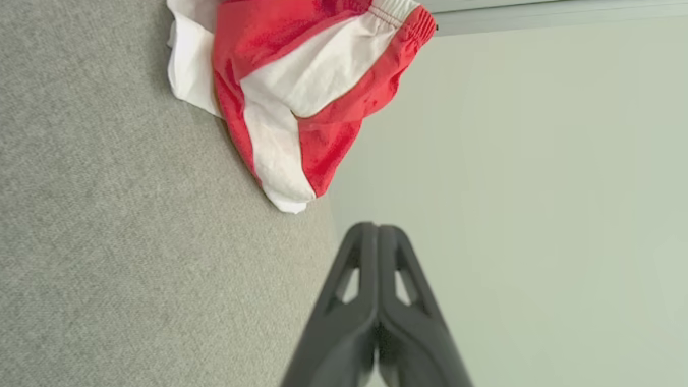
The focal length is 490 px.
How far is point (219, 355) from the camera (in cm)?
28.1
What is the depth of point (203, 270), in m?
0.264
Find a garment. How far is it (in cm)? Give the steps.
Position in the image: (310, 34)
Edge pixels: (171, 38), (428, 38)
Span in pixels = 428 - 171 = 257 px
Real span ≈ 13.2 cm
Distance = focal length × real span / span in pixels = 490 × 13.2 / 257 = 25.2 cm
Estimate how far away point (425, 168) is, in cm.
87.5
